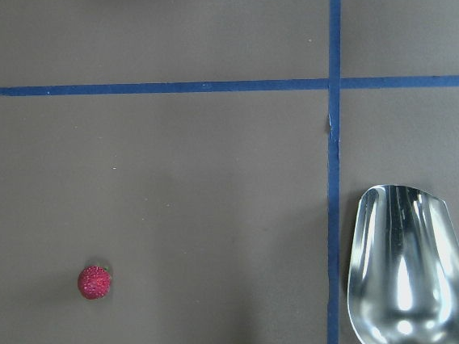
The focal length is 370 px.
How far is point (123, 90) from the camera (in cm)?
38.2
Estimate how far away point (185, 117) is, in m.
0.372
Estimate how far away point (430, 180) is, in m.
0.337
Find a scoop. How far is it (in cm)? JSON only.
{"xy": [404, 266], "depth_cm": 32.0}
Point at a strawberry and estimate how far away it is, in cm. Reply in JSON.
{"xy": [95, 278], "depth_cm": 36.3}
